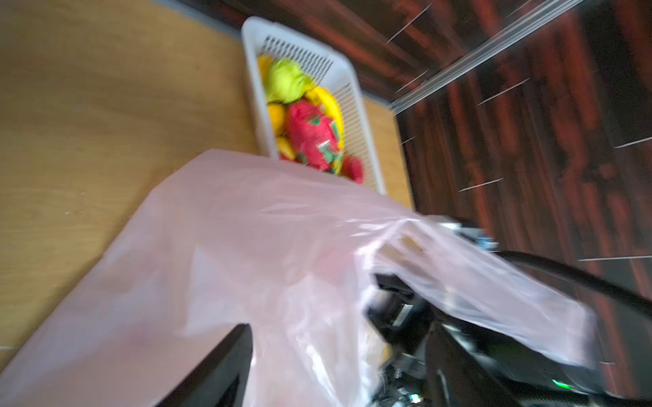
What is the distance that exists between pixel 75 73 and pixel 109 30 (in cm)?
8.4

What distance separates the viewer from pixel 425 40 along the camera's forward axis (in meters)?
0.602

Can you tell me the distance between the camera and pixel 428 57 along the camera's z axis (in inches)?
26.29

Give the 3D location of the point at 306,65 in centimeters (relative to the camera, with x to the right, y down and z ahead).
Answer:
(-6.2, -28.3, 48.7)

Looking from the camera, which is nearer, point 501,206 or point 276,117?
point 276,117

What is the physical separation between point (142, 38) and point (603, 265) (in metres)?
1.002

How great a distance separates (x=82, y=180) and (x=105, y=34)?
0.671ft

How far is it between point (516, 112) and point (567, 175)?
0.197 meters

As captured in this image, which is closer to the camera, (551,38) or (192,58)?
(192,58)

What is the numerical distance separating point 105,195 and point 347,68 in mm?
487

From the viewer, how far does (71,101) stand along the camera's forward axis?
0.287m

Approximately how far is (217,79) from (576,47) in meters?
0.813

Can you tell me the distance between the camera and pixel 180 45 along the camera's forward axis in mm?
389

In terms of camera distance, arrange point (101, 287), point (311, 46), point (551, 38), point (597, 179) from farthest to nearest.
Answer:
1. point (551, 38)
2. point (597, 179)
3. point (311, 46)
4. point (101, 287)

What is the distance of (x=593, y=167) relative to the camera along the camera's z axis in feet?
1.739

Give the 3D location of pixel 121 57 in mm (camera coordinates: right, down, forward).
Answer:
(-310, -202, 331)

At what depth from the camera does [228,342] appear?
3.03 inches

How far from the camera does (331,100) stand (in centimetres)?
47.2

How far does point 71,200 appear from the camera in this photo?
0.880 ft

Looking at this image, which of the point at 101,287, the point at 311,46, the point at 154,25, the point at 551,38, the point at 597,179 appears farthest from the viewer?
the point at 551,38

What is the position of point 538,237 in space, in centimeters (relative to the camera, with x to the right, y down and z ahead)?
(53.2, 7.4, 60.4)

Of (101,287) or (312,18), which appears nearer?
(101,287)

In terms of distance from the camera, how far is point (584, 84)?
1.760ft
